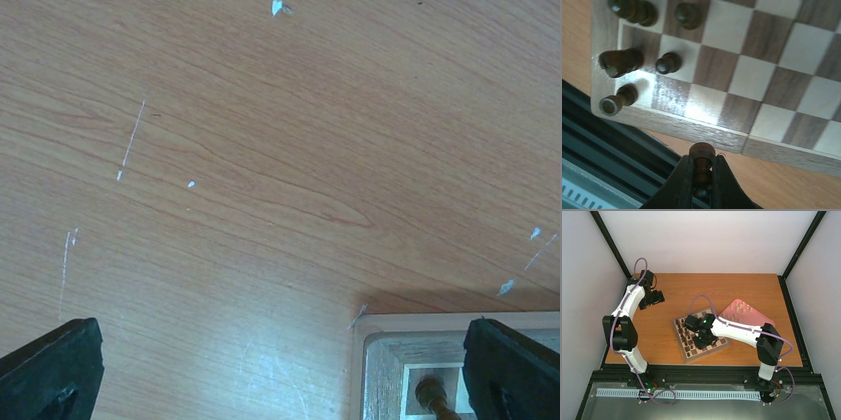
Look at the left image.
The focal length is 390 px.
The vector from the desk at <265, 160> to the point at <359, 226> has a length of seven centimetres.
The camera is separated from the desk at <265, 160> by twenty-two centimetres.
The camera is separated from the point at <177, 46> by twenty-one centimetres.
